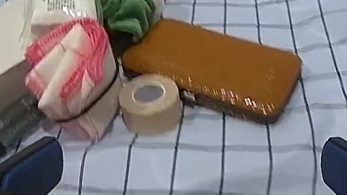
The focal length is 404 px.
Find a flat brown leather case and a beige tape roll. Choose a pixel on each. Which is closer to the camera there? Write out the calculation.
Flat brown leather case: pixel (218, 71), depth ~ 35.0 cm
Beige tape roll: pixel (151, 104), depth ~ 31.6 cm
Comparison: 31.6 < 35.0
Closer to the camera: beige tape roll
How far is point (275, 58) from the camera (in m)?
0.36
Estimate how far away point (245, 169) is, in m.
0.28
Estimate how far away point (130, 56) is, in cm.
37.0
